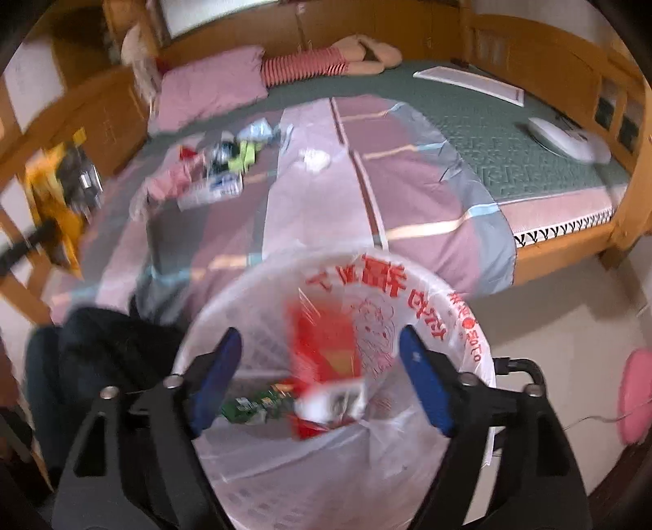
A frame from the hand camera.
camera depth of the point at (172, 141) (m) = 0.757
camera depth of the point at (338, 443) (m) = 0.280
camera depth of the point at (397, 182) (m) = 0.365
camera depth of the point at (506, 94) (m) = 0.662
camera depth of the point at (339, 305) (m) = 0.284
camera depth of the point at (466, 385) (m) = 0.069
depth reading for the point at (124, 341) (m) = 0.216
